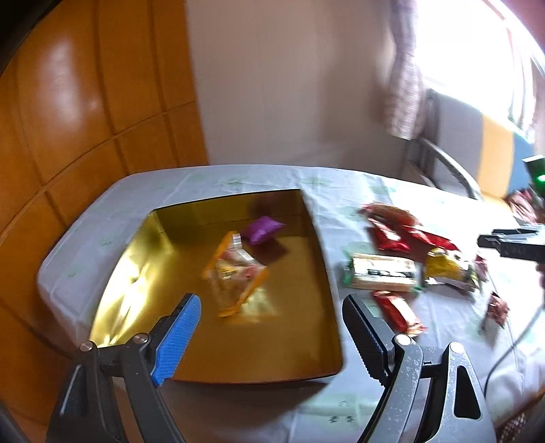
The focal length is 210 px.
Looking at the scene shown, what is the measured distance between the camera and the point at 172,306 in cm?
24.7

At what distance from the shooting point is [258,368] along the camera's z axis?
0.603ft

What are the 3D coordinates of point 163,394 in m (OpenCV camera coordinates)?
(-0.117, 0.171, 0.158)

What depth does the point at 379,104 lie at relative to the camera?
961 millimetres

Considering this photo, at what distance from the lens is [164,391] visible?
0.530 feet

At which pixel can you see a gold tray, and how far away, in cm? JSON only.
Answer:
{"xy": [316, 279], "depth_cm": 26.0}

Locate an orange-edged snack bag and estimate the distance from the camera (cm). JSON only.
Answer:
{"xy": [235, 272], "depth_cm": 23.5}

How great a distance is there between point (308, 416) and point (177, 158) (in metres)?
1.298

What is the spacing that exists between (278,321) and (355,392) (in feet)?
0.388

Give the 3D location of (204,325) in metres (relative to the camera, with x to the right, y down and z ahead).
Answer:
(-0.078, 0.105, 0.225)

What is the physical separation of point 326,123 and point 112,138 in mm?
1182

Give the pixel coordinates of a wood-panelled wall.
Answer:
[85, 102]

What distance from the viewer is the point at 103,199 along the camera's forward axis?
53.3 centimetres

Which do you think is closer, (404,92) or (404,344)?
(404,344)

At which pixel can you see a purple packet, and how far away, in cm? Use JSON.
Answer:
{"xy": [262, 229], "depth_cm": 29.7}

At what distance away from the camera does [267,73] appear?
993 millimetres

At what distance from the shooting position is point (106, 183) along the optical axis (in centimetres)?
63.9

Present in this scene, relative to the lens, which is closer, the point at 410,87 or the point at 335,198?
the point at 335,198

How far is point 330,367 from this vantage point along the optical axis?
0.569 feet

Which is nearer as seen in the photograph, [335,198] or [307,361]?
[307,361]

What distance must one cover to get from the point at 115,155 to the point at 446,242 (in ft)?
3.543
